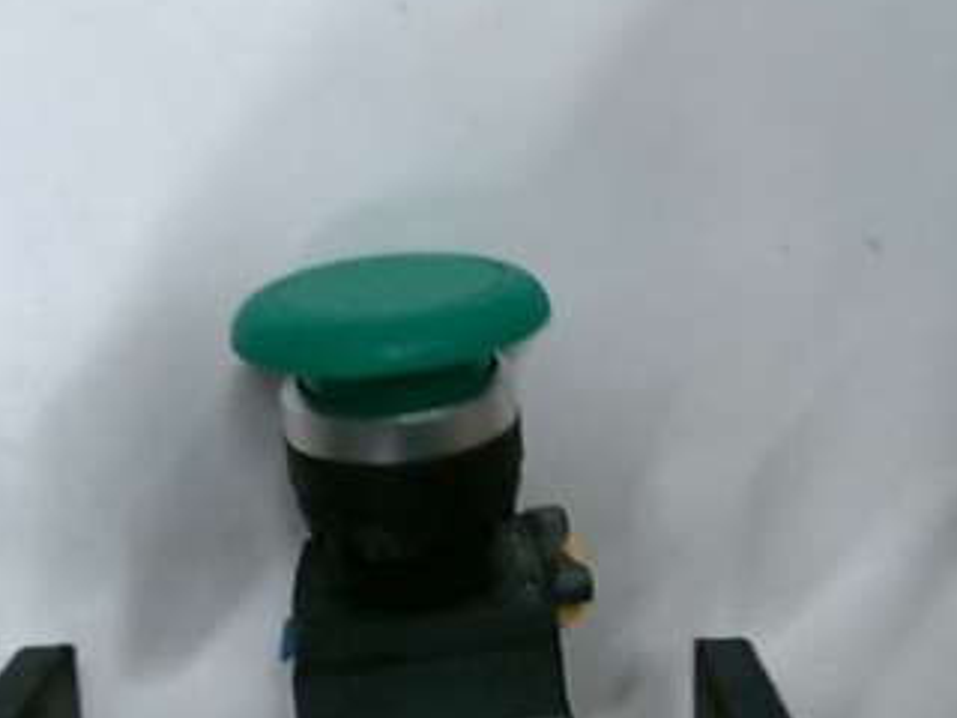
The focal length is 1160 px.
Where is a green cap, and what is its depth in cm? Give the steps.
Location: (378, 333)
Opposite edges: (231, 335), (527, 335)
Apparent span = 527 - 231 = 296 px
Physical span ≈ 4.0 cm
Depth = focal length * physical span / apparent span = 1160 * 4.0 / 296 = 15.7 cm
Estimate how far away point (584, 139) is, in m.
0.188
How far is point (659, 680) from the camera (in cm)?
20.3
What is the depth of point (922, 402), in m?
0.198
